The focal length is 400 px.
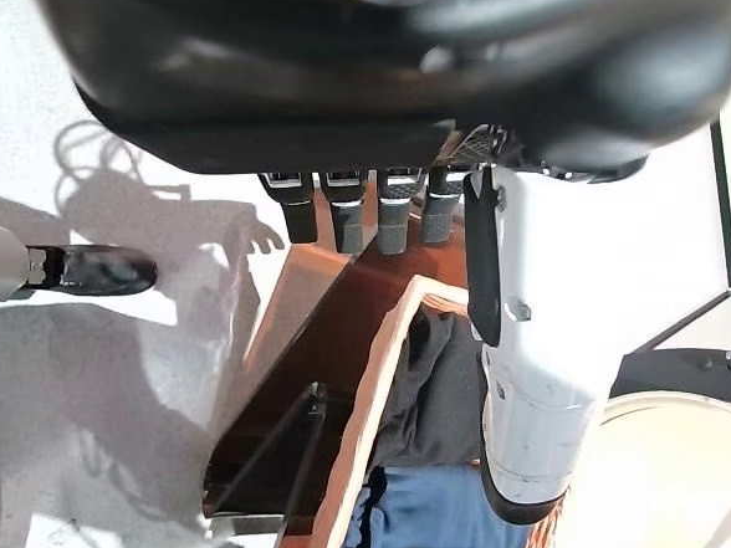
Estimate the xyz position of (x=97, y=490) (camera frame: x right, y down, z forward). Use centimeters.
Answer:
(-32.7, 26.4, 49.4)

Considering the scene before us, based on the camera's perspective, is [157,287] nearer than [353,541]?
No

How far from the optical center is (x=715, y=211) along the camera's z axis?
4.269 ft

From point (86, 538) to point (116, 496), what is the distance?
0.05 meters

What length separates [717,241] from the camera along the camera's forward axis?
1.31m

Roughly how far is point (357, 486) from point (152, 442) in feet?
1.31

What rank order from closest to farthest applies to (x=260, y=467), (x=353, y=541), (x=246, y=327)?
(x=353, y=541) < (x=260, y=467) < (x=246, y=327)

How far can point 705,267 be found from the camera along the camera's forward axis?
4.168 ft

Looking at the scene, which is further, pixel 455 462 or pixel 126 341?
pixel 126 341

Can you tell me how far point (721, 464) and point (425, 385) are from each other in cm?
36.0

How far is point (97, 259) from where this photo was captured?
459 millimetres

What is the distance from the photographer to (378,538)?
0.27m

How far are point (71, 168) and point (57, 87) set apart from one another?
94mm

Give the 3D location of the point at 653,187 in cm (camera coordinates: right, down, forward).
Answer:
(80.0, -24.2, 111.3)

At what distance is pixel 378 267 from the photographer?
1.089 feet

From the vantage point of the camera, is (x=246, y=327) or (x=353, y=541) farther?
(x=246, y=327)

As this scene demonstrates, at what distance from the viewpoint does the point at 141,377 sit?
1.697ft

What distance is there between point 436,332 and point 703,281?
143.8 centimetres

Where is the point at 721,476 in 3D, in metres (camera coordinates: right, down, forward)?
(0.358, 0.204, 0.399)

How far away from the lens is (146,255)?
1.650 feet

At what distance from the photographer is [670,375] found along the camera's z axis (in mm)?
432

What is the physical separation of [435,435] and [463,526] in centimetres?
8.5

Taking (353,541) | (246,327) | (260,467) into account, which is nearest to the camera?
(353,541)
